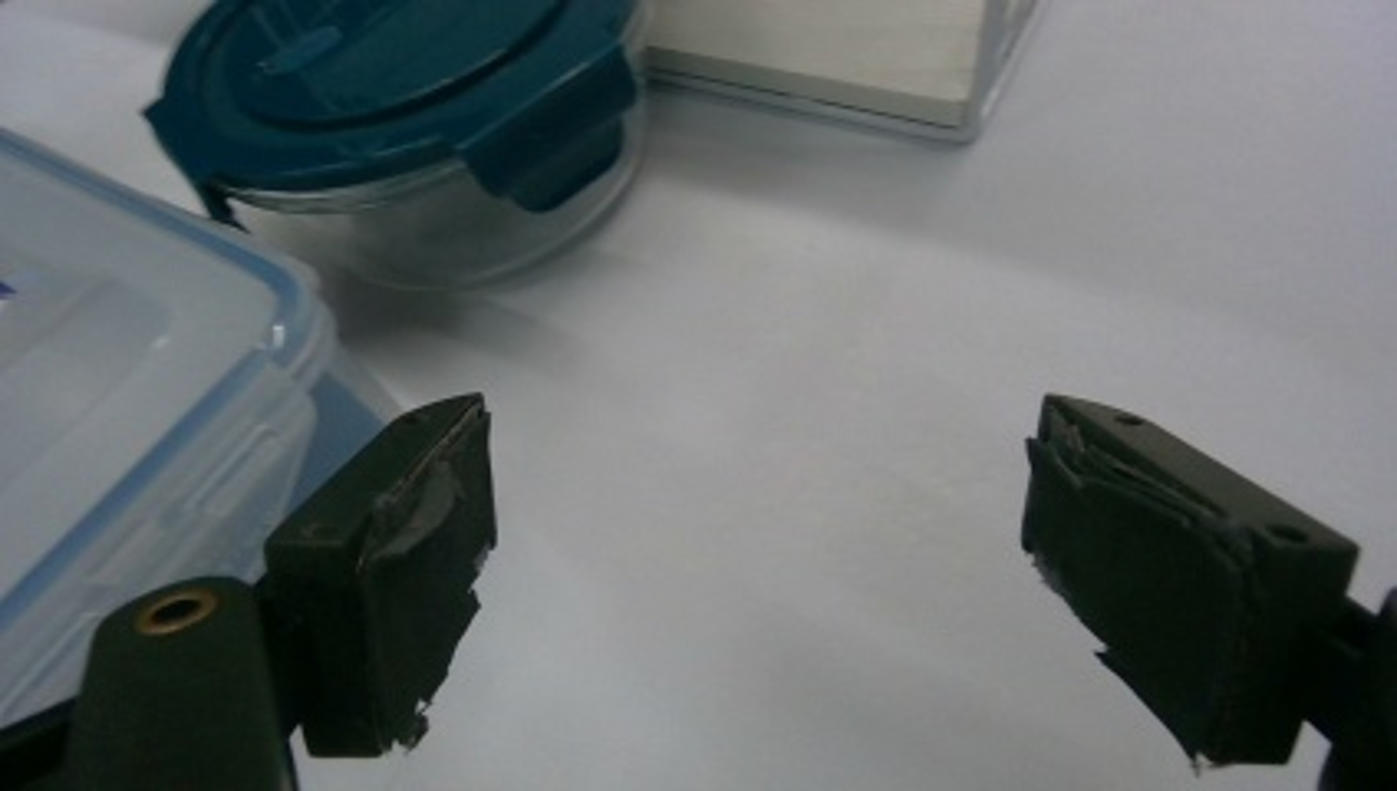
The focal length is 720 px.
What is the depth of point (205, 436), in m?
0.138
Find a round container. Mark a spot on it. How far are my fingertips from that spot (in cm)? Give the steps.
Where the fingertips would meet: at (753, 436), depth ≈ 11.2 cm
Round container: at (403, 133), depth ≈ 17.6 cm
Forward = object depth - fingertip depth = 17.6 - 11.2 = 6.4 cm
Right of the fingertips ≈ -8.1 cm
Down from the fingertips ≈ -7.1 cm
Distance = sqrt(forward^2 + right^2 + down^2) = sqrt(6.4^2 + (-8.1)^2 + (-7.1)^2) = 12.5 cm
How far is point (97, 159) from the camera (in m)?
0.323
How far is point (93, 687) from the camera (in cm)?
5.4
